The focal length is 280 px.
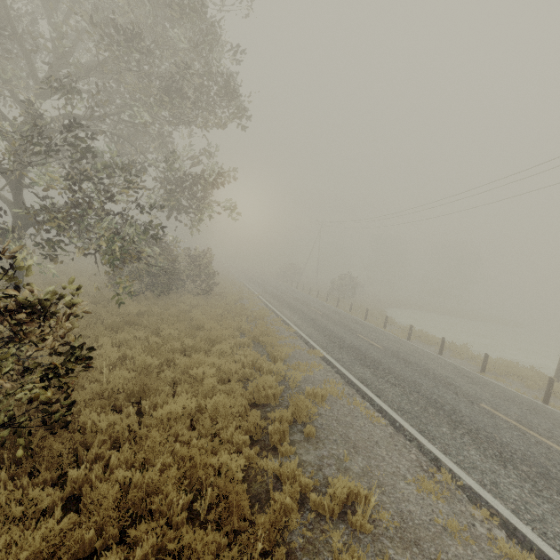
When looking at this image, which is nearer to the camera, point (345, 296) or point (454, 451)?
point (454, 451)

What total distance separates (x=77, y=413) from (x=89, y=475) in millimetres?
1526

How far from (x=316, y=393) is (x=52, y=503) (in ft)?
18.6

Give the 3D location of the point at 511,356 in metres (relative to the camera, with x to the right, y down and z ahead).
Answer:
(17.32, 5.77, 21.18)

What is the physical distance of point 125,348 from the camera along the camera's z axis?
342 inches

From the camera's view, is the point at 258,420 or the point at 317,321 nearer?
the point at 258,420

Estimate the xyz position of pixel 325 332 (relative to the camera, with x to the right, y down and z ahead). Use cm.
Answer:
(245, 284, 1517)

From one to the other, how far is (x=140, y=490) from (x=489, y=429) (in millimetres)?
8153

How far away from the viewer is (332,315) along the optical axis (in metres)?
21.3

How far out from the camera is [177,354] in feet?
28.9

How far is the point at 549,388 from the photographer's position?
35.5ft

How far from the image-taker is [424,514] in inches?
180

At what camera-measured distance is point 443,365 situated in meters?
12.8

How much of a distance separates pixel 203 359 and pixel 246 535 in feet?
17.2

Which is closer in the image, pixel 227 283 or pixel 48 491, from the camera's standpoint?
pixel 48 491

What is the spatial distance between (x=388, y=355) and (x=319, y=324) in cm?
508

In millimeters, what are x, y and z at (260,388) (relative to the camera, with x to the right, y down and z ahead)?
(-505, 2770, 7205)

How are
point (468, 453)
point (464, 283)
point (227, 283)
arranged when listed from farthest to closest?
point (464, 283), point (227, 283), point (468, 453)

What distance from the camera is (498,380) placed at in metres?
12.8

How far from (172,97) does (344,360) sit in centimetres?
1171

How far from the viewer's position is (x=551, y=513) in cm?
480

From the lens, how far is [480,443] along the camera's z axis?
6.64 metres

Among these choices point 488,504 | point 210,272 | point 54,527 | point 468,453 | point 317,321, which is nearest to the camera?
point 54,527
